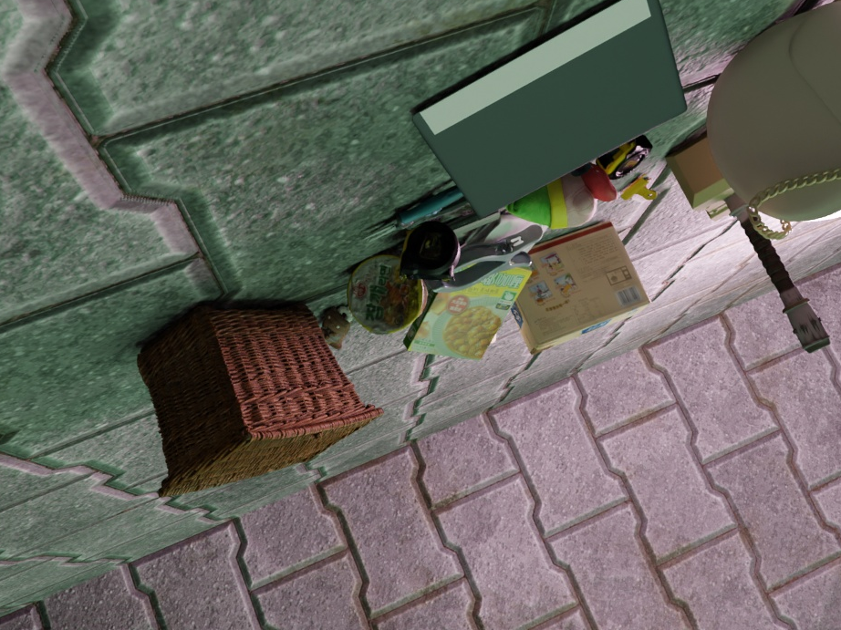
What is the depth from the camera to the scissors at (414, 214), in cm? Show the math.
Opposite edges: (364, 237), (462, 193)
Actual size across the view ≈ 12.2 cm
Apparent size = sqrt((462 - 364)^2 + (237 - 193)^2) = 107 px
Focal length ≈ 840 px
Depth = focal length * actual size / apparent size = 840 * 12.2 / 107 = 95.8 cm
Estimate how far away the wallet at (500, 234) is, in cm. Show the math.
Opposite edges: (462, 249), (547, 228)
Actual size across the view ≈ 11.9 cm
Apparent size = sqrt((547 - 462)^2 + (249 - 228)^2) = 88 px
Depth = focal length * actual size / apparent size = 840 * 11.9 / 88 = 113.6 cm
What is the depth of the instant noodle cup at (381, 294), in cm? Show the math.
Opposite edges: (386, 254), (386, 334)
Actual size across the view ≈ 10.4 cm
Apparent size = 334 - 254 = 80 px
Depth = focal length * actual size / apparent size = 840 * 10.4 / 80 = 109.2 cm
